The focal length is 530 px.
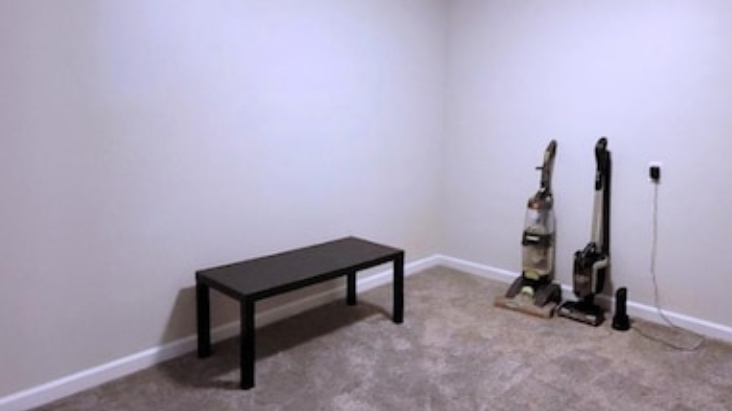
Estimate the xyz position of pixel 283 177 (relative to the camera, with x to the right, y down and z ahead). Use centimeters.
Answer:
(-48, -18, 339)

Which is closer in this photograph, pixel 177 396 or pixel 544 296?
pixel 177 396

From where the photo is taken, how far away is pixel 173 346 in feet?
10.0

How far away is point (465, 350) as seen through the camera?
2.96 metres

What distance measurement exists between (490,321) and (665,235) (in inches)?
48.5

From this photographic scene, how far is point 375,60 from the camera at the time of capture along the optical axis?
376 cm

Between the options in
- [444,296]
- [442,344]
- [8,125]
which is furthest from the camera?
[444,296]

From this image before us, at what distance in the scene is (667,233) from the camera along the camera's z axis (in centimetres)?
305

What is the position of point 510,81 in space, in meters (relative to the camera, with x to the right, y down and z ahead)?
(1.09, -0.93, 3.78)

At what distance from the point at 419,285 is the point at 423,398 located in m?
1.55

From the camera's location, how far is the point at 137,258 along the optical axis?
9.45 ft

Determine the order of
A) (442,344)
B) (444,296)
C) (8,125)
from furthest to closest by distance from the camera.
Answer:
(444,296), (442,344), (8,125)

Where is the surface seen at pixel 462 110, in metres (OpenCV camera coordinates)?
(0.79, -0.77, 4.16)

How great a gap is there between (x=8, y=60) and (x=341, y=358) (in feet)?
6.60

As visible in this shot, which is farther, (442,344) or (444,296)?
(444,296)

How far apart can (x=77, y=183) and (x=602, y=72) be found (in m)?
2.99

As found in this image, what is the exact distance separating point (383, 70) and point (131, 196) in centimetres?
186

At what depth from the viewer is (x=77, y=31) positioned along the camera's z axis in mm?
2523

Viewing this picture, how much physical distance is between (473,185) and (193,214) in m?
2.12

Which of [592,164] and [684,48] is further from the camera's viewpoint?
[592,164]

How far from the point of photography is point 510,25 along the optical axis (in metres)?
3.71

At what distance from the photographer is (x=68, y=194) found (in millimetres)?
2625

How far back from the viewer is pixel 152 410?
258 centimetres
